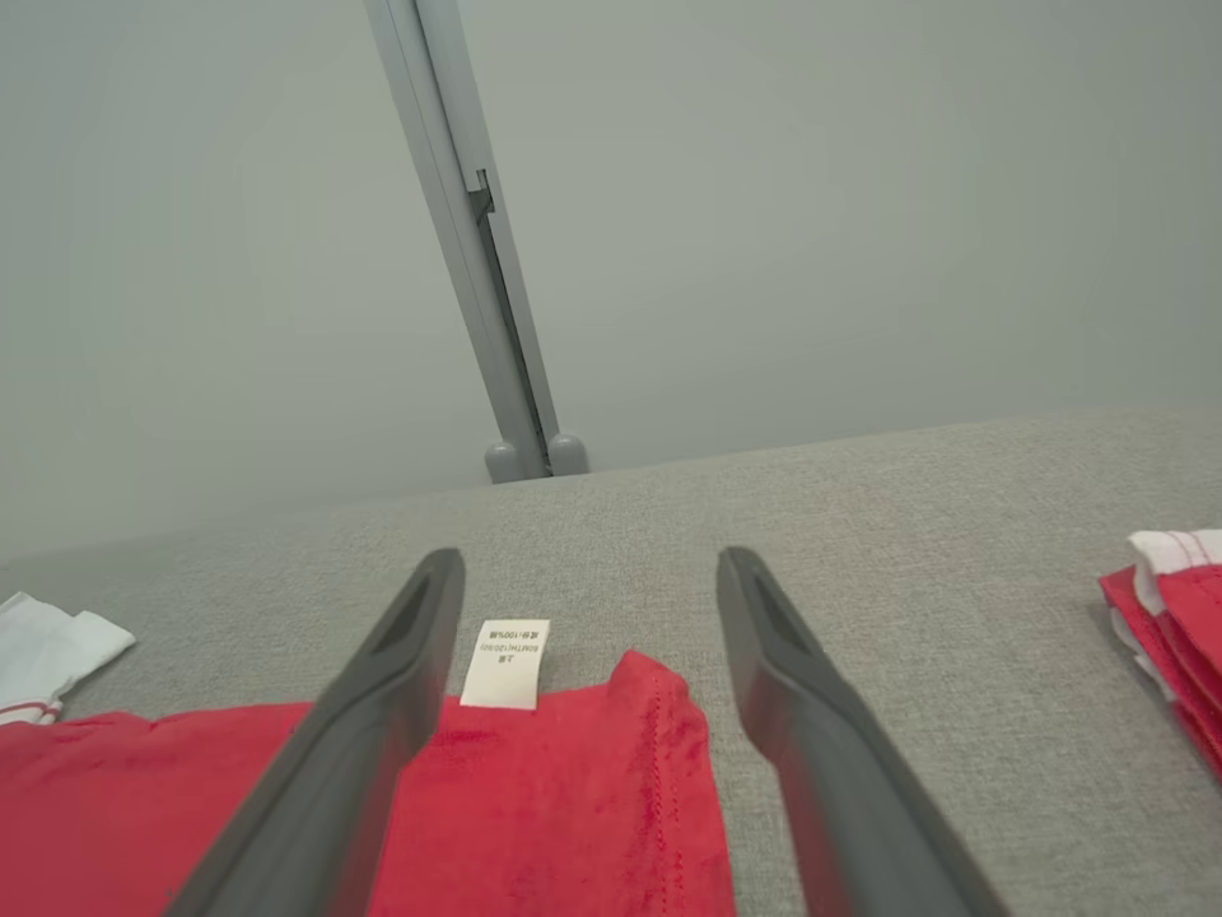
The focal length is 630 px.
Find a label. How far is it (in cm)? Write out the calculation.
Location: (503, 676)
Edges: (497, 708), (512, 621)
Apparent size = sqrt((512 - 497)^2 + (708 - 621)^2) = 88 px
Actual size ≈ 2.8 cm
Distance = focal length * actual size / apparent size = 630 * 2.8 / 88 = 20.0 cm
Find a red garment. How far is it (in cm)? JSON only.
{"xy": [61, 819], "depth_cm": 20.0}
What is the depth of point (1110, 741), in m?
0.162
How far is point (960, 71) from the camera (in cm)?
46.4
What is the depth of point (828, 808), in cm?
6.4
